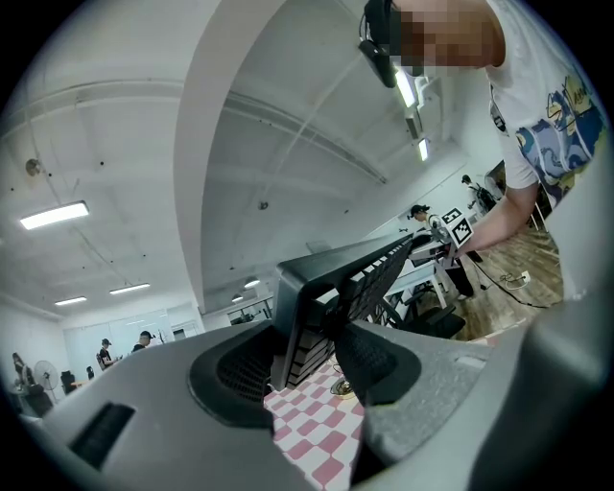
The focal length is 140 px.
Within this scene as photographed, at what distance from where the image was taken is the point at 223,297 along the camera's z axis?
242.98 inches

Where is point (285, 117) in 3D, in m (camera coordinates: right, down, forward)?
(-0.308, -1.863, 1.699)

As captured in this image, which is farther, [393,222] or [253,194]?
[393,222]

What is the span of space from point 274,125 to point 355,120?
1671 mm

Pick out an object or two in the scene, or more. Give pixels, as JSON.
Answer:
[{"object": "keyboard", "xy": [355, 278]}]

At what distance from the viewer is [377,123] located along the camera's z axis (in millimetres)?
2474

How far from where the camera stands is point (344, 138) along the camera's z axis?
256.6 cm

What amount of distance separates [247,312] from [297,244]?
503.4 cm

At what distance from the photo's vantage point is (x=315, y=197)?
13.276 feet

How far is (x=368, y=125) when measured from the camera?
96.91 inches

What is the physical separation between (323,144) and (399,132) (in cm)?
248.1

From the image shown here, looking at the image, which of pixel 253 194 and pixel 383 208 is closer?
pixel 253 194

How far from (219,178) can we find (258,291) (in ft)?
20.646

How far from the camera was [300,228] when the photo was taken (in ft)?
16.601

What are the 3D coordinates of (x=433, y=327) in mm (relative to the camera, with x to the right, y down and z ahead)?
(963, 628, 810)

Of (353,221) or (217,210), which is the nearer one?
(217,210)

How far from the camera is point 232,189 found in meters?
2.565

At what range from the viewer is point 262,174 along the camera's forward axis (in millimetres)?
2636
